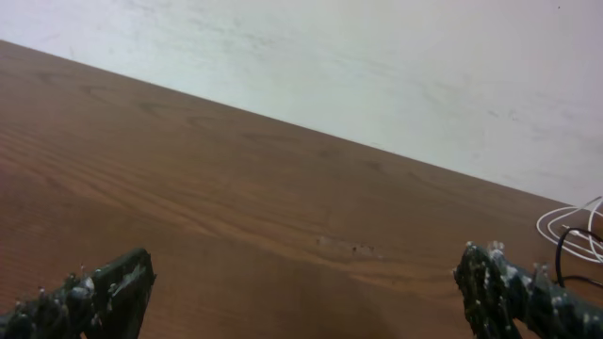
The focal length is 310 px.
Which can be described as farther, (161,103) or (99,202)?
(161,103)

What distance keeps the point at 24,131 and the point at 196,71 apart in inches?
11.65

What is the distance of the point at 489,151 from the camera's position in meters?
0.586

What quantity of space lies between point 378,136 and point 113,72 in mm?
564

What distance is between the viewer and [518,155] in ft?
1.907

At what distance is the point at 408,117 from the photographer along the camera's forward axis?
580 millimetres

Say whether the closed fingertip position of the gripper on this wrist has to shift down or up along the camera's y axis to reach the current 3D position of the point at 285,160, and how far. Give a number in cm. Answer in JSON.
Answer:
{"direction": "up", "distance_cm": 4.7}

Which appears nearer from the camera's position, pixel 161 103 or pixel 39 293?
pixel 39 293

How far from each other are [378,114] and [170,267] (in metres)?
0.453

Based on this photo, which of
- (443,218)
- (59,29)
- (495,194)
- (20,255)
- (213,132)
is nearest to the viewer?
(20,255)

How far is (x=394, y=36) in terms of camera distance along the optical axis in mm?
519

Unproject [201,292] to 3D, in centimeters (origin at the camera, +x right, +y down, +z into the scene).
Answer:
(-8.5, 10.9, 26.7)

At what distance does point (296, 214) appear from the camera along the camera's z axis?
387 millimetres

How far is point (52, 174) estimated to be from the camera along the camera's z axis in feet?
1.139

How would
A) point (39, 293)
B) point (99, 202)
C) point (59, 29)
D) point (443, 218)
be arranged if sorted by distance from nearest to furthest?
point (39, 293) < point (99, 202) < point (443, 218) < point (59, 29)

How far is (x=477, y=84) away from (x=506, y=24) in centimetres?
9.7

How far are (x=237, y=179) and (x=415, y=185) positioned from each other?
0.985 feet

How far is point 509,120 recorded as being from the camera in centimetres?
55.3

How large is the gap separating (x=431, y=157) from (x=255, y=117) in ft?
1.184

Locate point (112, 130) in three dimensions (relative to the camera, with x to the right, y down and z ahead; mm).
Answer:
(-277, -56, 452)

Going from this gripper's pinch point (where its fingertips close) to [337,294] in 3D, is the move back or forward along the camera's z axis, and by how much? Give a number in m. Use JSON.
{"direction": "forward", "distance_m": 0.203}

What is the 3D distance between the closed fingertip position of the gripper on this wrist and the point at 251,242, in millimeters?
245

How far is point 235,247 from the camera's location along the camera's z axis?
31.9 cm

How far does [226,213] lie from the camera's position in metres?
0.359

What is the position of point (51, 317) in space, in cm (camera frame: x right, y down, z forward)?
(-4.8, 2.9, 5.9)

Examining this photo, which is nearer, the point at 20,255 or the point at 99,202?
the point at 20,255

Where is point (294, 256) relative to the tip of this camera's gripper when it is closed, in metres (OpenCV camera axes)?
(-0.004, 0.060, 0.232)
